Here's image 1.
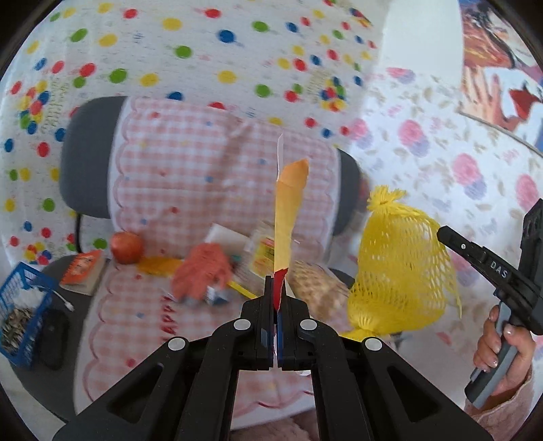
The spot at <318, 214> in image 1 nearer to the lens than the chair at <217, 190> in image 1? no
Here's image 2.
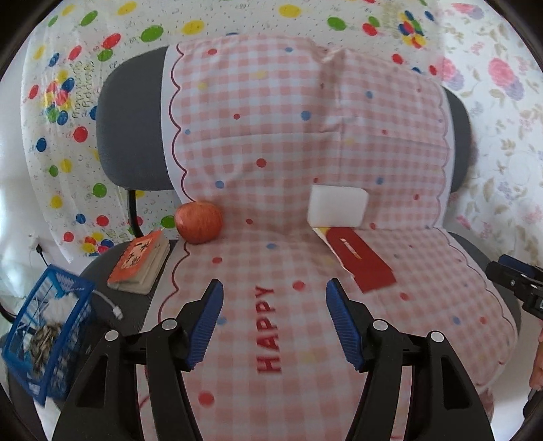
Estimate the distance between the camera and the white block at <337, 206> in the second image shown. 13.5 inches
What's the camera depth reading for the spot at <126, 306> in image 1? 10.8 inches
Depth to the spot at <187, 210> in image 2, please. 12.3 inches
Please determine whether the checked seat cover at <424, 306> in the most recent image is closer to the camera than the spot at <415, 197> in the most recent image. yes
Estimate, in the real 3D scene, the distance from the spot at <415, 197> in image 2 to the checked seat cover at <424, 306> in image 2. 9.9 inches
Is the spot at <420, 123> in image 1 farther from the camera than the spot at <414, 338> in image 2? yes
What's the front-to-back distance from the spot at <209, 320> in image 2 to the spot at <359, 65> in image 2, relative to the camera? 6.6 inches
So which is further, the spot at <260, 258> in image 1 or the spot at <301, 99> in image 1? the spot at <301, 99> in image 1
